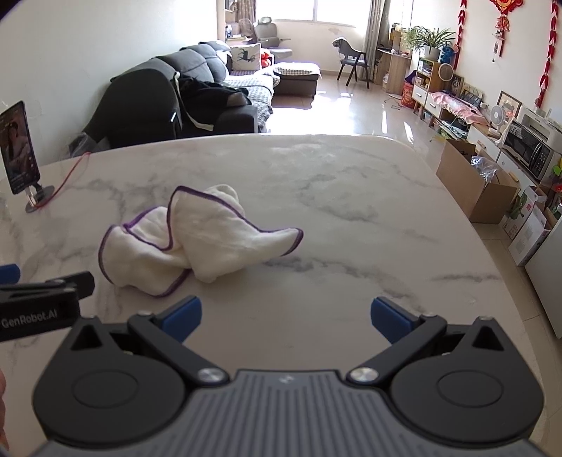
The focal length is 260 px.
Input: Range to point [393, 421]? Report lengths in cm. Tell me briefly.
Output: Along the camera's viewing axis, point [393, 421] is 3.9 centimeters out.
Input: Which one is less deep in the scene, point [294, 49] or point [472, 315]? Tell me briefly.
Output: Of point [294, 49] and point [472, 315], the lower depth value goes to point [472, 315].
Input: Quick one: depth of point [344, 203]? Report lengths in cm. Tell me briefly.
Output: Seen from the camera, point [344, 203] lies at a depth of 33.2 centimeters.
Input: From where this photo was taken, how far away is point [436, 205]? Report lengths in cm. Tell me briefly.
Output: The depth of point [436, 205] is 33.8 centimeters.
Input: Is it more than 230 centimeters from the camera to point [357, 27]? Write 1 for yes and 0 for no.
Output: 1
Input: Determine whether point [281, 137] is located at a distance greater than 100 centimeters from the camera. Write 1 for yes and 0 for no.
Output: 0
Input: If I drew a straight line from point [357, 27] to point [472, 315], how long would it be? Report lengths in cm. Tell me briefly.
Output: Going straight from point [357, 27] to point [472, 315] covers 507.9 centimeters.
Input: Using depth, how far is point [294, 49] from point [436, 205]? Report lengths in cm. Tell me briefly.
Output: The actual distance between point [294, 49] and point [436, 205] is close to 467.3 centimeters.
